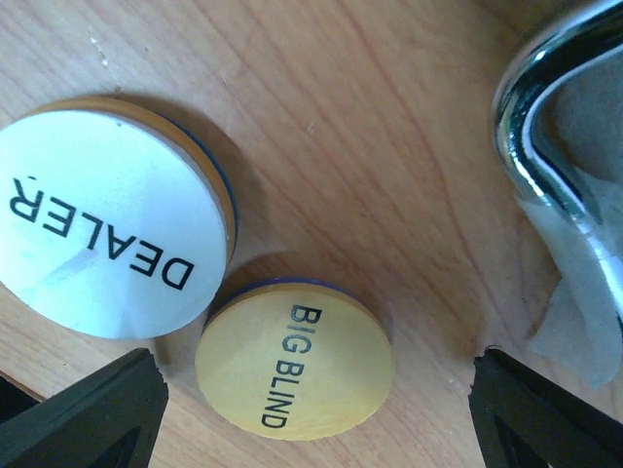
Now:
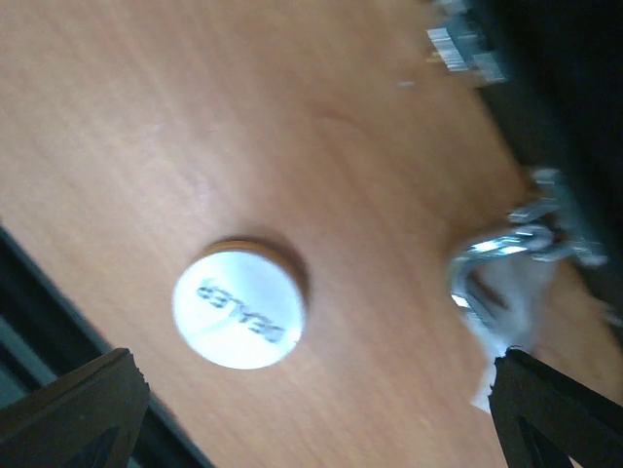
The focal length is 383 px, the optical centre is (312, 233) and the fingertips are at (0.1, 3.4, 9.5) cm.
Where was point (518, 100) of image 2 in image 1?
out of view
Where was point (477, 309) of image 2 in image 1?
[550, 182]
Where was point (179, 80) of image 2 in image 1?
out of view
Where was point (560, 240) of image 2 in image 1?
out of view
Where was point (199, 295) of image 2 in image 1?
[14, 214]
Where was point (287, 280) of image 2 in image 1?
[178, 162]
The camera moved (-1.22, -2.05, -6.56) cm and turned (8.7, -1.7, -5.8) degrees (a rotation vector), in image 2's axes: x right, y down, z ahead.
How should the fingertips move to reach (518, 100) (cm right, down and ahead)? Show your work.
Match in image 1: out of view, so can't triangulate
Depth: about 9.7 cm
Right of the camera = (x - centre x) * depth / focal length = (518 - 312) * 9.7 / 383 = 5.2 cm
Down from the camera = (y - centre y) * depth / focal length = (100 - 233) * 9.7 / 383 = -3.4 cm
Offset = (right, down, depth) - fingertips = (5.2, -3.4, 9.7) - (0.1, 3.4, 9.5) = (5.1, -6.8, 0.2) cm
Would the fingertips close on that exact spot? no
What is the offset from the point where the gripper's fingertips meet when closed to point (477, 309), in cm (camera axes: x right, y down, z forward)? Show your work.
Match in image 1: (550, 182)
Lens distortion: small
Corrected for the turn = (550, 182) rotated by (-8.7, 1.7, 5.8) degrees = (566, 265)
Parallax in x = 566 - 477 = 89 px
Pixels from centre = 566 - 312 = 254 px
Depth = (focal length * move right - pixels from centre * move ahead) / parallax = (383 * (-1.22) - 254 * (-6.56)) / 89 = (-467.26 - (-1666.24)) / 89 = 1198.98 / 89 = 13.5 cm
Right of the camera = (x - centre x) * depth / focal length = (477 - 312) * 13.5 / 383 = 5.8 cm
Down from the camera = (y - centre y) * depth / focal length = (309 - 233) * 13.5 / 383 = 2.7 cm
Offset = (right, down, depth) - fingertips = (5.8, 2.7, 13.5) - (0.1, 3.4, 9.5) = (5.7, -0.7, 4.0) cm
Would the fingertips close on that exact spot? no
